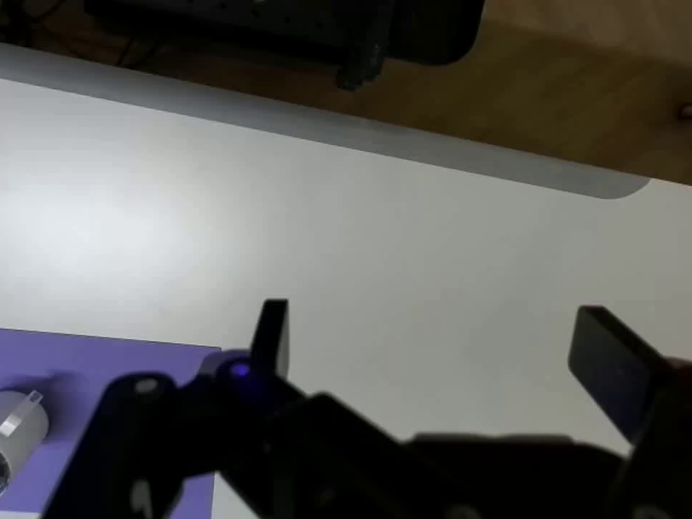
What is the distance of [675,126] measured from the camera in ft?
5.293

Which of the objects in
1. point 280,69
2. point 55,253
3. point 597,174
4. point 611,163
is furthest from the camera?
point 611,163

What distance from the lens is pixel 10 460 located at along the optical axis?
559 millimetres

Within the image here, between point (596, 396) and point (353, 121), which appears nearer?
point (596, 396)

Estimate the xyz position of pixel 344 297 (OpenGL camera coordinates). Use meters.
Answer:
(-0.002, -0.046, -0.639)

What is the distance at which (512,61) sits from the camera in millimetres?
1515

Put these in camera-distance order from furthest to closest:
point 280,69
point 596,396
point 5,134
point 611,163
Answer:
point 611,163, point 280,69, point 5,134, point 596,396

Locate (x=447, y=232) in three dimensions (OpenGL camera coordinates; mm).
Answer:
(119, 32, -626)

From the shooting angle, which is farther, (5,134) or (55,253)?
(55,253)

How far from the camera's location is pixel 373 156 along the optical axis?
59.1 centimetres

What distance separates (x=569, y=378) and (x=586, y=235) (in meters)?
0.196

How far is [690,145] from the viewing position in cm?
163.5

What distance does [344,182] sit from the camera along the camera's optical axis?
0.597 m

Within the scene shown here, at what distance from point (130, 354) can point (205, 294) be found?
0.121 m

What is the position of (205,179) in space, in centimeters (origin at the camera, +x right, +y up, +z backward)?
(-15.5, 8.8, -58.2)

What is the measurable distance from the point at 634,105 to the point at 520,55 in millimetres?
386

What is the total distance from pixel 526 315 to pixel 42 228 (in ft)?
1.906

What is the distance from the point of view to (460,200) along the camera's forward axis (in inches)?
24.24

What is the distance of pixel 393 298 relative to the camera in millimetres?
645

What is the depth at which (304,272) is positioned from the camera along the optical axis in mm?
625

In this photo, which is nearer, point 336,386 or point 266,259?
point 266,259

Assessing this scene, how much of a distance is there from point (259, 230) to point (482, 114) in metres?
1.138

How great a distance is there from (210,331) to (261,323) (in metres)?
0.521
